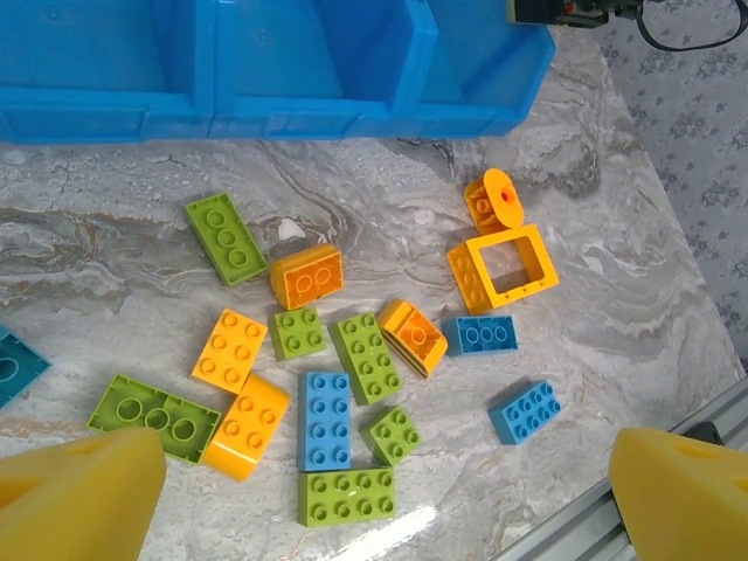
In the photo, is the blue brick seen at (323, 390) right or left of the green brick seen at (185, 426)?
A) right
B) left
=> A
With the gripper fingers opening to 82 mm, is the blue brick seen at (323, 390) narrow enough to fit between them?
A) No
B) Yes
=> B
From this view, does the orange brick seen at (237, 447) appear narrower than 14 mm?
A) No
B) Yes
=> A
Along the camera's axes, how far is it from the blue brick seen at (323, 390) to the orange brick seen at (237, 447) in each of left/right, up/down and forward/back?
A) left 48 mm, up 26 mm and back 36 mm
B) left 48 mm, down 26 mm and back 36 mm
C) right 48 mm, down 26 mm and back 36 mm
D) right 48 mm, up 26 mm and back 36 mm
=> B
